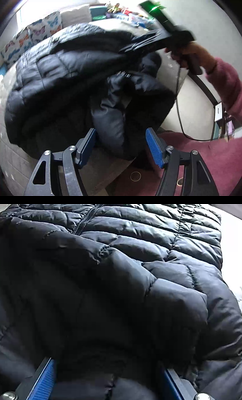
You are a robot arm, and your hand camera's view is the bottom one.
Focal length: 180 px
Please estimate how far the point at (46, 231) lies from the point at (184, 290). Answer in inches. 4.2 in
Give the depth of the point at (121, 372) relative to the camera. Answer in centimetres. 10.1 cm
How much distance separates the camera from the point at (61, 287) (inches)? 4.5 in
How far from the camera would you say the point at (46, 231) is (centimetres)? 12.3 cm
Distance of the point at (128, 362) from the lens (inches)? 4.2 in
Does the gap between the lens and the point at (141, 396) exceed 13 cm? nope
